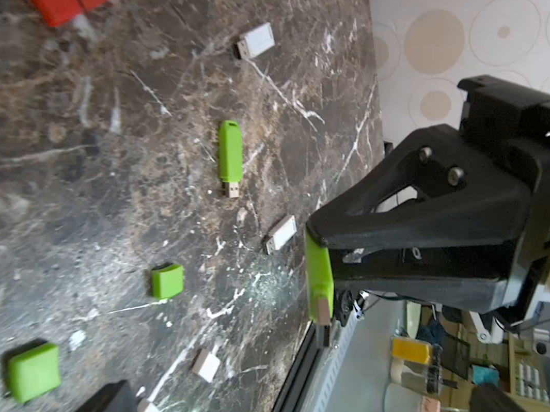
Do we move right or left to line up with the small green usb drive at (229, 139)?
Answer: Left.
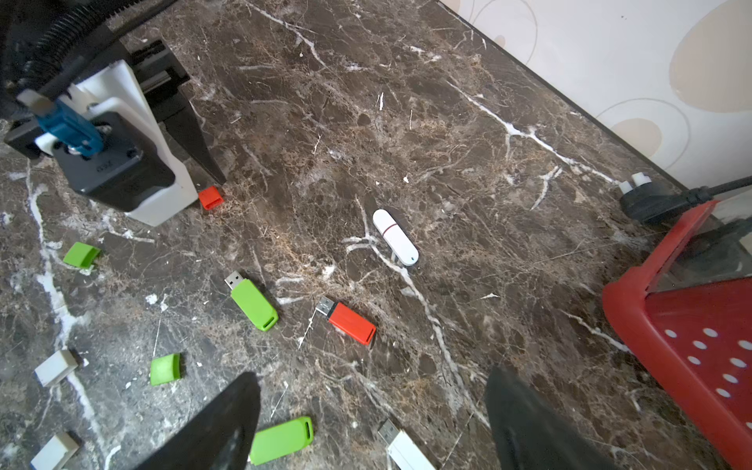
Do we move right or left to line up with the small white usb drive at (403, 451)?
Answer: Right.
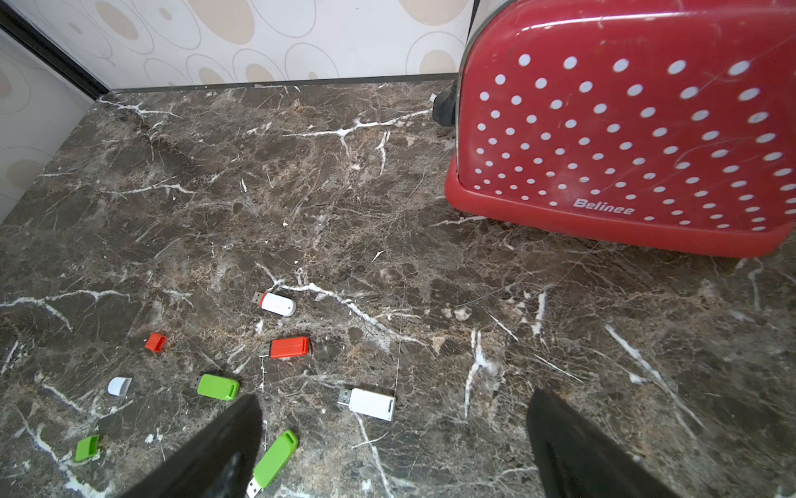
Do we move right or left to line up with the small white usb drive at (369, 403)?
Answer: Left.
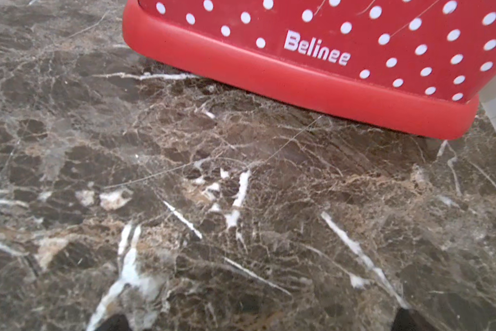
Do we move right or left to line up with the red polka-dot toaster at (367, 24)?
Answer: Right.
